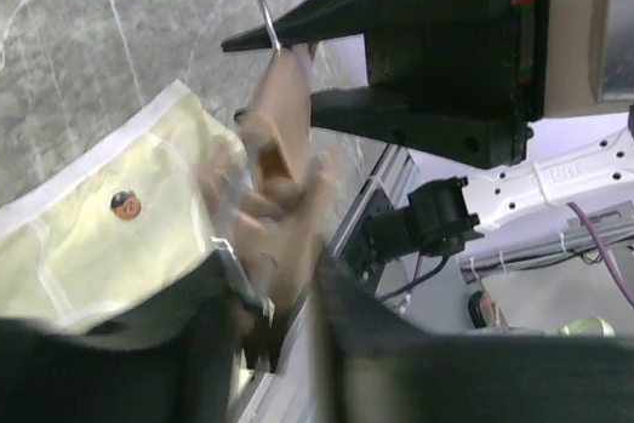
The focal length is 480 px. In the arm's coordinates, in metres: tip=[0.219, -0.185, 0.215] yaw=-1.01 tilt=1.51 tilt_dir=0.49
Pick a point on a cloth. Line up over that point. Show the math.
Cloth: at (83, 249)
Where the gripper would land: (6, 349)
Gap right in the picture ≈ 0.024 m
Gap up in the picture ≈ 0.070 m
Picture right, in the arm's axes = (cos(yaw), sin(yaw)) = (cos(-1.01), sin(-1.01)) = (0.532, -0.847)
Picture up, in the arm's axes = (-sin(yaw), cos(yaw)) = (0.847, 0.532)
Move = gap right * picture right + gap up * picture up = 0.024 * (0.532, -0.847) + 0.070 * (0.847, 0.532) = (0.072, 0.017) m
Goal = tip + move = (0.219, -0.185) + (0.072, 0.017) = (0.291, -0.168) m
Length of the move = sqrt(0.072^2 + 0.017^2) = 0.074 m
Lined up to begin with (within 0.02 m)? 0.074 >= 0.02, so no
